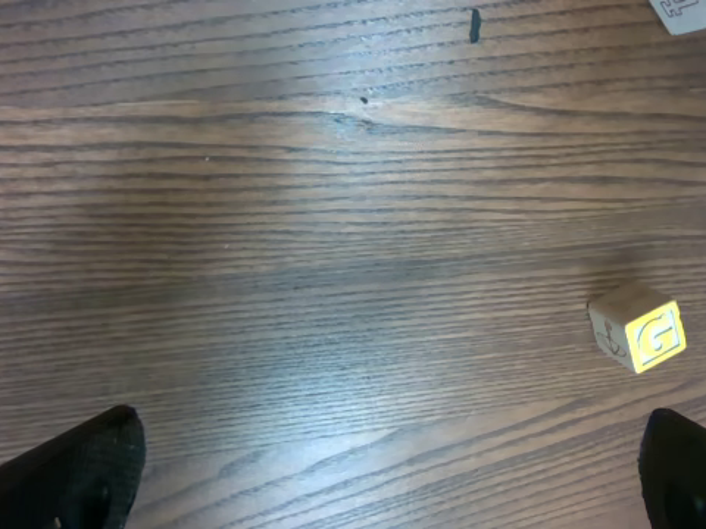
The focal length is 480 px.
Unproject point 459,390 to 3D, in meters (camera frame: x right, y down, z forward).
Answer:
(0.056, 0.066, 0.247)

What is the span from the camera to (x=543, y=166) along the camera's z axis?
0.723 feet

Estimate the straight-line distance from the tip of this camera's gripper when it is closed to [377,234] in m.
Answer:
0.132

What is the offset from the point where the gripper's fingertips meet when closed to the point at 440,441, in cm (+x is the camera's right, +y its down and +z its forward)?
(4.2, 6.2, 15.9)

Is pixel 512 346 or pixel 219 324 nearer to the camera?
pixel 219 324

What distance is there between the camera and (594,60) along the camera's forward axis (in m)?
0.211

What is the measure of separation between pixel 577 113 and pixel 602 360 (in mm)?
135

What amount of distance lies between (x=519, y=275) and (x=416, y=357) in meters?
0.066

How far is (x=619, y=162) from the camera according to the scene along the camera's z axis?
0.226m

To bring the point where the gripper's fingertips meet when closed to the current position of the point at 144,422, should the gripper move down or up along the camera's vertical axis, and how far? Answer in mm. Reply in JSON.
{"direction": "down", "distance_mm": 39}

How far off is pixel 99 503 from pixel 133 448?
0.035 feet

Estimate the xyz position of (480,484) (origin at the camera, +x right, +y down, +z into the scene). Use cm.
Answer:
(7.3, 12.5, 26.6)

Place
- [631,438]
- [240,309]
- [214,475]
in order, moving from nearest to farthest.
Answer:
[240,309] < [214,475] < [631,438]

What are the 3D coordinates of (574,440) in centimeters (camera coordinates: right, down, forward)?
(12.9, 10.3, 26.8)

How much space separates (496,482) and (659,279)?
14.6 cm

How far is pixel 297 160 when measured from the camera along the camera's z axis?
0.670ft

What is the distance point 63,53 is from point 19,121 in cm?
3.0

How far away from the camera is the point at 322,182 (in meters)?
0.208

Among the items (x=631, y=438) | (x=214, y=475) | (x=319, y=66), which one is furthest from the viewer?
(x=631, y=438)

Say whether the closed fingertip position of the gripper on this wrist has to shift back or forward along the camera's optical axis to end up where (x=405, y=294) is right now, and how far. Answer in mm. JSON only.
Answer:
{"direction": "forward", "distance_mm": 133}

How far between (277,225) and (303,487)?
138 mm

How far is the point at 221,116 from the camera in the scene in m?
0.196

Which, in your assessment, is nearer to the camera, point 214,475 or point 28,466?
point 28,466

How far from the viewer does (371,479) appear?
0.835 ft

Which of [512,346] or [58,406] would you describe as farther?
[512,346]

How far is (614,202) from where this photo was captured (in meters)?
0.231

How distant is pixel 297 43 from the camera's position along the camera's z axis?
0.631ft
